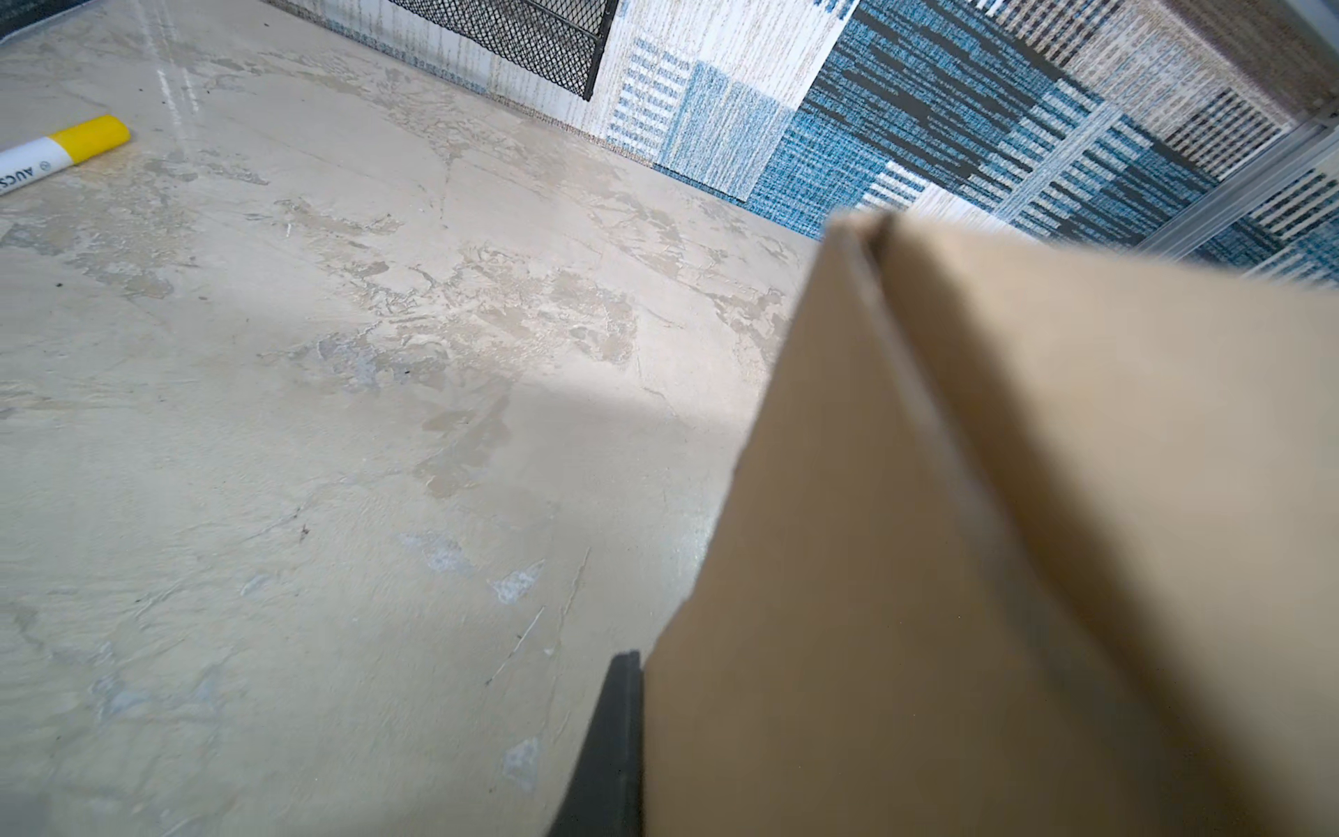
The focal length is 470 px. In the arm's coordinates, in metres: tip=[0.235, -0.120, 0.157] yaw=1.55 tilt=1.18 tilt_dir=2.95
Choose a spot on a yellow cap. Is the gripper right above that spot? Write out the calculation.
Yellow cap: at (95, 134)
Going straight down, the gripper lands at: (502, 748)
Gap right in the picture ≈ -0.287 m
Gap up in the picture ≈ 0.269 m
Picture right, in the arm's axes = (cos(yaw), sin(yaw)) = (cos(1.55), sin(1.55)) = (0.021, 1.000)
Picture up, in the arm's axes = (-sin(yaw), cos(yaw)) = (-1.000, 0.021)
Move = gap right · picture right + gap up · picture up = -0.287 · (0.021, 1.000) + 0.269 · (-1.000, 0.021) = (-0.275, -0.281) m
New position = tip + move = (0.235, -0.120) + (-0.275, -0.281) = (-0.040, -0.401) m
Distance to move = √((-0.275)² + (-0.281)²) = 0.393 m
Lined up (within 0.02 m)? 0.393 ≥ 0.02, so no
